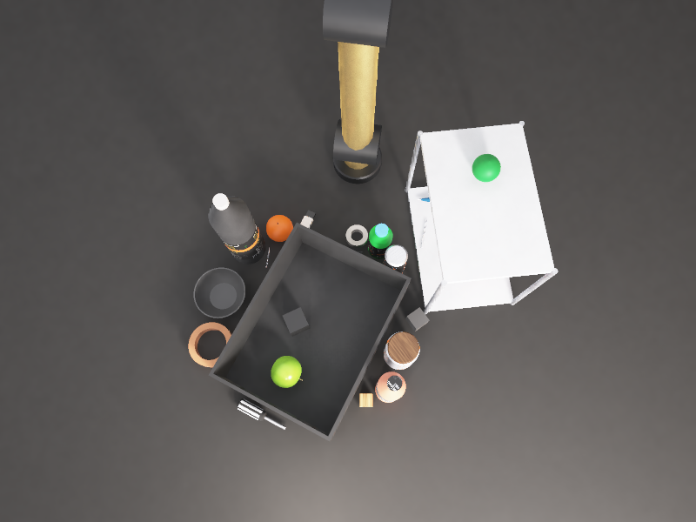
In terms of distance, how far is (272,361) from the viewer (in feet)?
4.259

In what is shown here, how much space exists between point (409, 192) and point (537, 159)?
1.190 feet

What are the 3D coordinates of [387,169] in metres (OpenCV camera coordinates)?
(0.106, -0.246, 1.444)

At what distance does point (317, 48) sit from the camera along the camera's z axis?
1557mm

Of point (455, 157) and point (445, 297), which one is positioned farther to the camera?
point (445, 297)

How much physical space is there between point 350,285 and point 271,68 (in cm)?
68.0

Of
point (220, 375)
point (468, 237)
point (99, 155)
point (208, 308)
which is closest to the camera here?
point (468, 237)

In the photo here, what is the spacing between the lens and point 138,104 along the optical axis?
1.509 m

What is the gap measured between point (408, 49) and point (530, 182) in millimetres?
664

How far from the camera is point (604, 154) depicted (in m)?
1.449

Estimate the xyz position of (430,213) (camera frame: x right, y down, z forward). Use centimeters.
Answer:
(21.3, -12.3, 139.2)

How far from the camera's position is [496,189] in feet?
3.619

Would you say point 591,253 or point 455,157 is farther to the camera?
point 591,253

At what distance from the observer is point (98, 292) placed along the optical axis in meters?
1.355

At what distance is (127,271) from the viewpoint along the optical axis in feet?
4.497

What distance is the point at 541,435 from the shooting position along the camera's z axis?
1246 millimetres

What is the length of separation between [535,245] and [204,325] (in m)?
0.779
